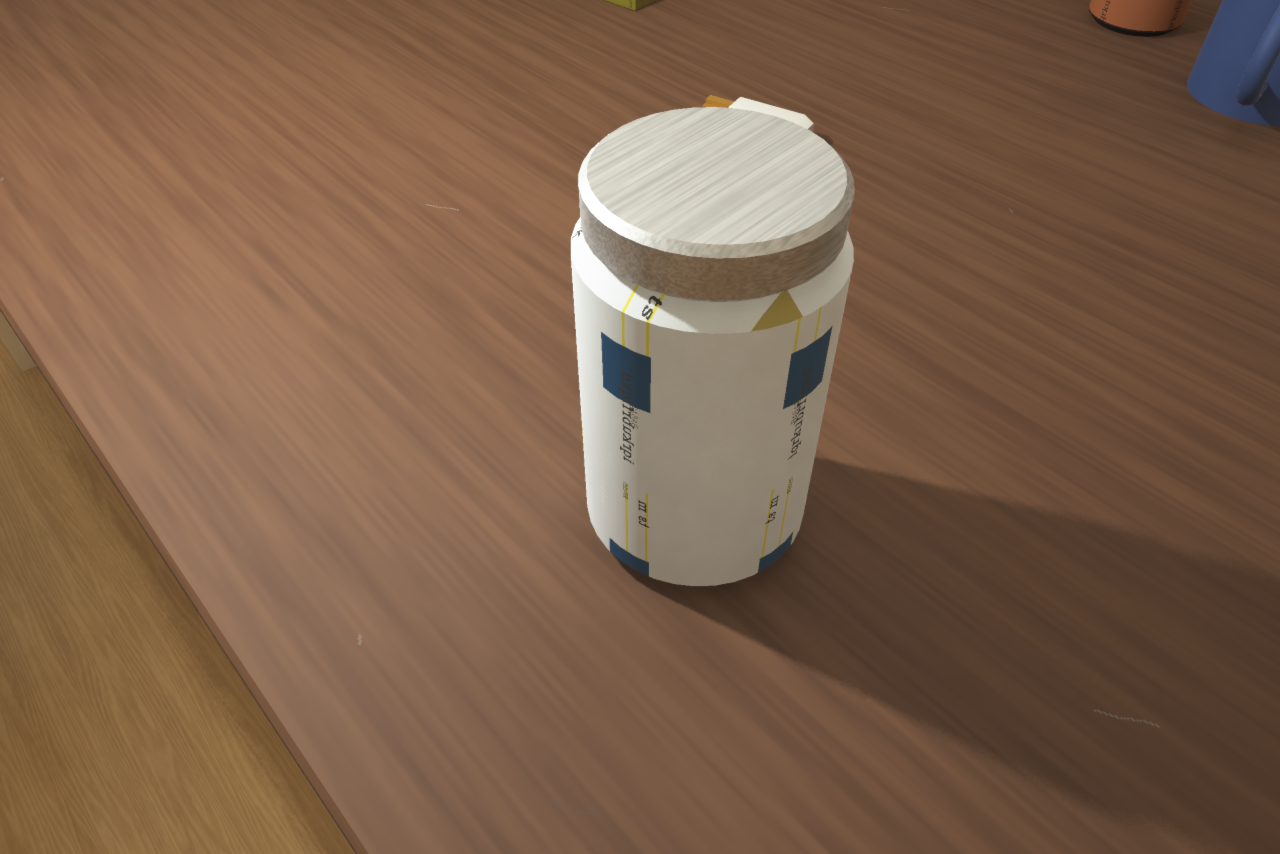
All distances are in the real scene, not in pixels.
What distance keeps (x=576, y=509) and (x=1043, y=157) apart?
30.8 centimetres

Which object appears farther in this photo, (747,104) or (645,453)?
(747,104)

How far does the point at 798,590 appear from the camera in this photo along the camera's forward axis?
27.9 centimetres

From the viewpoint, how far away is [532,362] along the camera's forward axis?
35.0cm

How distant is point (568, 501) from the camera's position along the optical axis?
303 millimetres

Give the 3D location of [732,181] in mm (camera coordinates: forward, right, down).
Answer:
(210, 21, -55)

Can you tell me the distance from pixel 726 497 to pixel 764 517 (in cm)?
1.8

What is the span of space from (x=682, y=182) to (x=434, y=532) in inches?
5.64

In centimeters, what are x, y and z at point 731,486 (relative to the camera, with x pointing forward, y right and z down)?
(24.2, 2.4, 1.5)

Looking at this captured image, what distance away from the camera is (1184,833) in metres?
0.23

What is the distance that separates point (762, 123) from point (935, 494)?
0.14 metres

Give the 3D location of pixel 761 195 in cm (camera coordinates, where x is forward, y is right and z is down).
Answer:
(20.6, 2.7, -5.1)

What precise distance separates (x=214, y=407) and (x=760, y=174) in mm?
223

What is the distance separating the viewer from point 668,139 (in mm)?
223

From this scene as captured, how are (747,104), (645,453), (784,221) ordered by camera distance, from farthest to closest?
(747,104) → (645,453) → (784,221)

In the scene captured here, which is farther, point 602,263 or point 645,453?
point 645,453

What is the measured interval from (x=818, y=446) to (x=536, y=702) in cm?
13.1

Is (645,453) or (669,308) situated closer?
(669,308)

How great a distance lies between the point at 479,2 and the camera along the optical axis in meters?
0.58

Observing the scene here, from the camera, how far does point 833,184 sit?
0.685 feet

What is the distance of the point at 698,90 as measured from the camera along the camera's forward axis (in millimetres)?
502

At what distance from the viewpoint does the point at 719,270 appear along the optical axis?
0.640 feet

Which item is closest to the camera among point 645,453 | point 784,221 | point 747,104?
point 784,221
